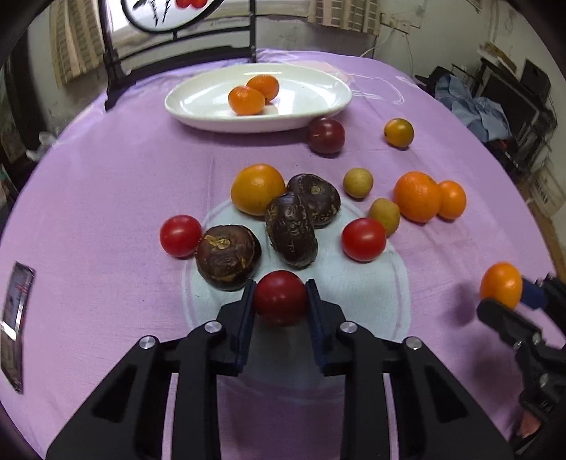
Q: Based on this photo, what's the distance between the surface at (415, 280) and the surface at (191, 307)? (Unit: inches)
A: 6.2 in.
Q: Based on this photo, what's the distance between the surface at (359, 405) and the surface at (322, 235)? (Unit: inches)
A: 4.8 in.
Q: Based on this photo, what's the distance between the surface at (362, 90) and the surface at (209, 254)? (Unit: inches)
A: 14.8 in.
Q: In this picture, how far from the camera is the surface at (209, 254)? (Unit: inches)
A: 4.8 in.
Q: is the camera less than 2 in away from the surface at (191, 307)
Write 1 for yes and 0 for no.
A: 0
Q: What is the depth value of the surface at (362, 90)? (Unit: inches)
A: 12.1 in.
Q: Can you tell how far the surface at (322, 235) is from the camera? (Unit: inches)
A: 6.2 in.
